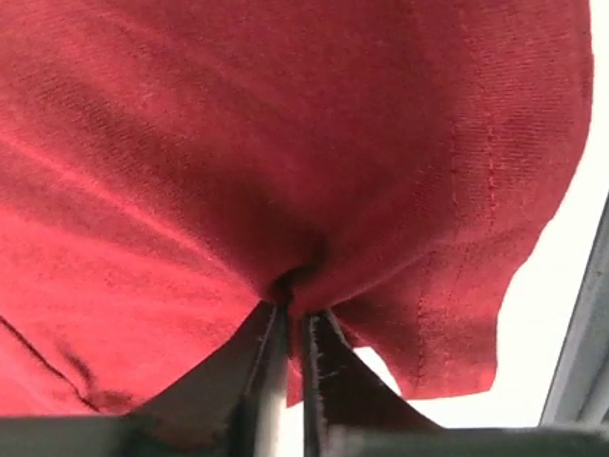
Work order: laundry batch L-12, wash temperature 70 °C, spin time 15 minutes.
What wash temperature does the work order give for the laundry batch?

The work order gives a wash temperature of 70 °C.

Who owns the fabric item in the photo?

The photo can't show who owns it, so I can't tell.

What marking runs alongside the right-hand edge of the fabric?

A line of stitching

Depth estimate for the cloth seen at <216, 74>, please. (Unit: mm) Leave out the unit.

94

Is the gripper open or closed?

The gripper is closed, with its fingertips pinched together.

